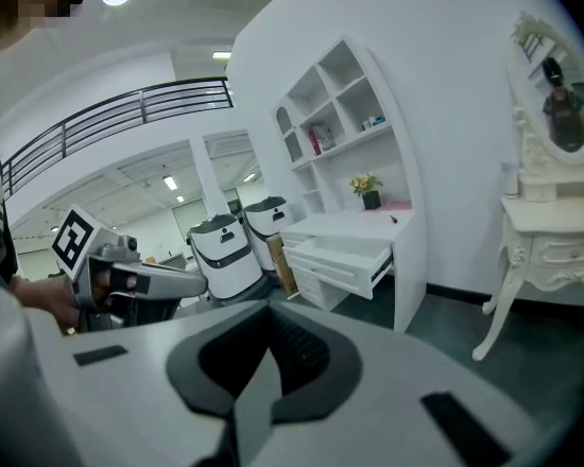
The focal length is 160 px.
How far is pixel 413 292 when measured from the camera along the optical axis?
0.906m

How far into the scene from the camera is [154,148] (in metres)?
1.602

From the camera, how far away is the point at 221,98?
218.8cm

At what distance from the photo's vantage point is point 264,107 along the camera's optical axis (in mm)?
1788

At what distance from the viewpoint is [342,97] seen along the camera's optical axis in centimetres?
87.6

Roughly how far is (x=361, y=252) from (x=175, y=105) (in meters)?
3.306

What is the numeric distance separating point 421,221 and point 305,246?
79.0cm

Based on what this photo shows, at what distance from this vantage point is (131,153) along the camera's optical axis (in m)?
1.418

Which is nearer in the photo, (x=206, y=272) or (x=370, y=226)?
(x=370, y=226)

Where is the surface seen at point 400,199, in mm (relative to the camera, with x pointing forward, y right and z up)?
(1083, 817, 248)

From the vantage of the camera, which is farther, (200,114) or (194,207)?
(194,207)

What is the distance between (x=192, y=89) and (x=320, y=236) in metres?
3.230

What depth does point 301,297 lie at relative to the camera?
1678mm

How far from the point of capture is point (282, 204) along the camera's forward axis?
6.448 ft

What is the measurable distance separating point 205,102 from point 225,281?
2940 mm

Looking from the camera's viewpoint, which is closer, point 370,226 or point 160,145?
point 370,226

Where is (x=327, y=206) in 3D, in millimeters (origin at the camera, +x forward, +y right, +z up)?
(1422, 321, 241)

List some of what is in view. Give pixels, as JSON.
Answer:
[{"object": "open drawer", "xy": [349, 261]}]
